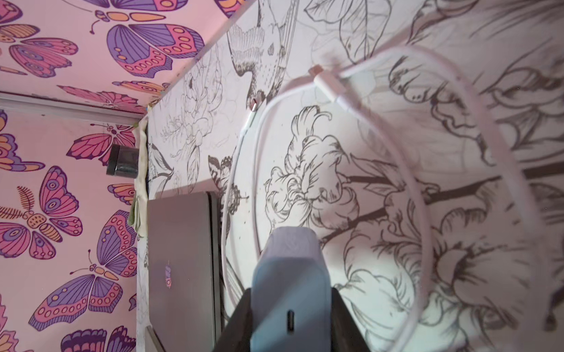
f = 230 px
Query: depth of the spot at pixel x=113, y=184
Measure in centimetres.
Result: approximately 67.7cm
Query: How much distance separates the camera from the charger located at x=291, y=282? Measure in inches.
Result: approximately 3.2in
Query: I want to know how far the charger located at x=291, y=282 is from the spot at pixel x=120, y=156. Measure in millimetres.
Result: approximately 591mm
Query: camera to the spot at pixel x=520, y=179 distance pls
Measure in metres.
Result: approximately 0.073m
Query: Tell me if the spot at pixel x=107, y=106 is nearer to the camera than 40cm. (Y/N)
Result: N
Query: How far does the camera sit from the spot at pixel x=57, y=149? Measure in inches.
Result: approximately 23.8in
